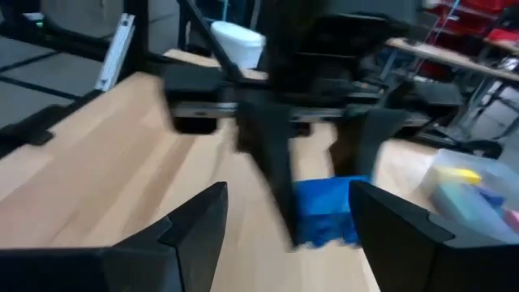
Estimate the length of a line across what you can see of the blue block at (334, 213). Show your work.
True size: about 2.8 cm
Opposite edges: (333, 178), (335, 238)
Size in pixels = sqrt((335 - 333)^2 + (238 - 178)^2) = 60 px
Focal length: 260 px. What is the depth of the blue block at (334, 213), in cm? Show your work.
Distance from the camera = focal length * true size / size in pixels = 260 * 2.8 / 60 = 12.1 cm
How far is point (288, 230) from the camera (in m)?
0.132
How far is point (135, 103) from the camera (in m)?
0.444
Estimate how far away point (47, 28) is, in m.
0.563
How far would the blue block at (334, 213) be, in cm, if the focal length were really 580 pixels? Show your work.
Distance from the camera = focal length * true size / size in pixels = 580 * 2.8 / 60 = 27.1 cm
